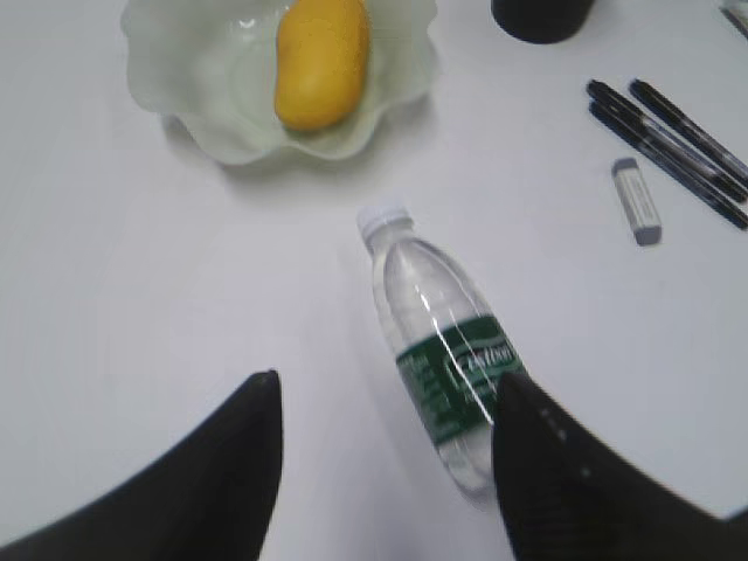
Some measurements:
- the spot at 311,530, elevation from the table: 0 mm
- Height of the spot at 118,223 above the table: 0 mm
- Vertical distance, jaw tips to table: 216 mm
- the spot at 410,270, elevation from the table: 45 mm
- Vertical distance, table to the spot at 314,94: 44 mm
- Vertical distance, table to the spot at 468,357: 51 mm
